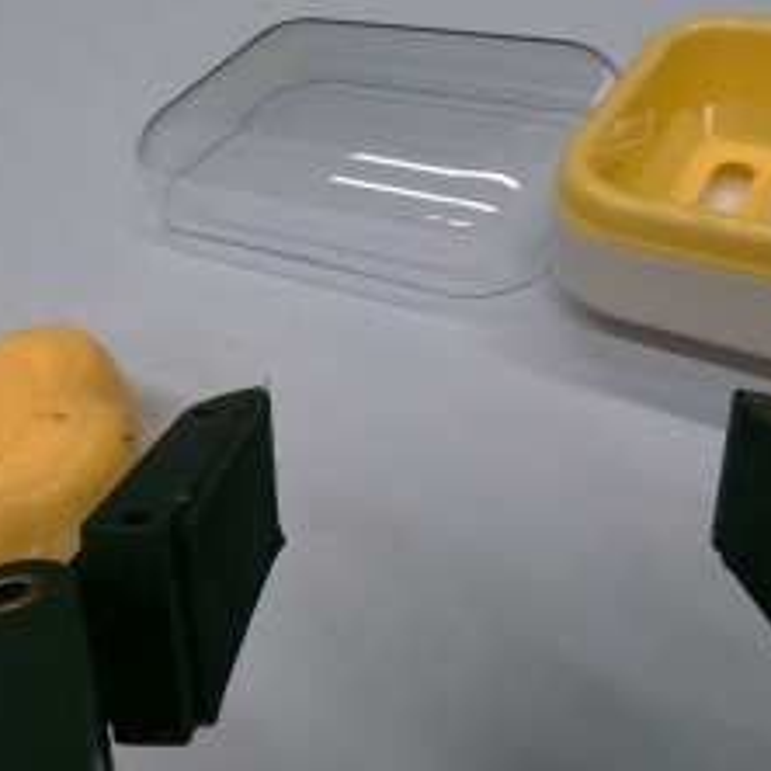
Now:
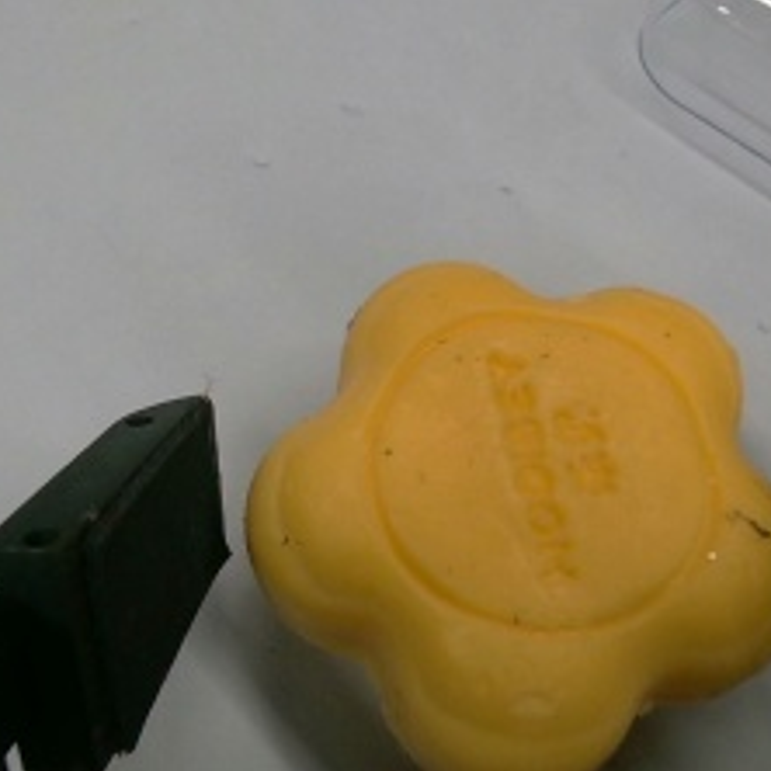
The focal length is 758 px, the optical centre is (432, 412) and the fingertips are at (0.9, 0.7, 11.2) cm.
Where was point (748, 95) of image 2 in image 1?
[226, 214]
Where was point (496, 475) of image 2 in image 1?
out of view
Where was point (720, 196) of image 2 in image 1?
[204, 276]
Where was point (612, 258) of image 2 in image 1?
[125, 337]
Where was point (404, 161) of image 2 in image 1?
out of view
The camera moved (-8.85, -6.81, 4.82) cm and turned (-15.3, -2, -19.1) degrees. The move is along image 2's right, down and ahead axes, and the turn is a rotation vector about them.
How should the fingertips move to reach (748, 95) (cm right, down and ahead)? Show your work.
Same point in image 1: (226, 214)
Lens distortion: small
Without the rotation = (226, 214) rotated by (15.3, 2, 19.1) degrees = (351, -81)
Parallax in x = 351 - 748 = -397 px
Pixels from centre = 351 - 432 = -81 px
Depth = (focal length * move right - pixels from centre * move ahead) / parallax = (758 * (-8.85) - (-81) * 4.82) / (-397) = (-6708.3 - (-390.42)) / (-397) = -6317.88 / (-397) = 15.9 cm
Right of the camera = (x - centre x) * depth / focal length = (748 - 432) * 15.9 / 758 = 6.6 cm
Down from the camera = (y - centre y) * depth / focal length = (95 - 412) * 15.9 / 758 = -6.6 cm
From the fingertips = (right, down, depth) - fingertips = (6.6, -6.6, 15.9) - (0.9, 0.7, 11.2) = (5.7, -7.3, 4.7) cm
Between the fingers? no
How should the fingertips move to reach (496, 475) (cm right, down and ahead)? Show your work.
Same point in image 1: out of view, so can't triangulate
Depth by eye ~ 8.3 cm
Right of the camera = (x - centre x) * depth / focal length = (496 - 432) * 8.3 / 758 = 0.7 cm
Down from the camera = (y - centre y) * depth / focal length = (475 - 412) * 8.3 / 758 = 0.7 cm
From the fingertips = (right, down, depth) - fingertips = (0.7, 0.7, 8.3) - (0.9, 0.7, 11.2) = (-0.2, 0.0, -2.9) cm
Between the fingers? maybe
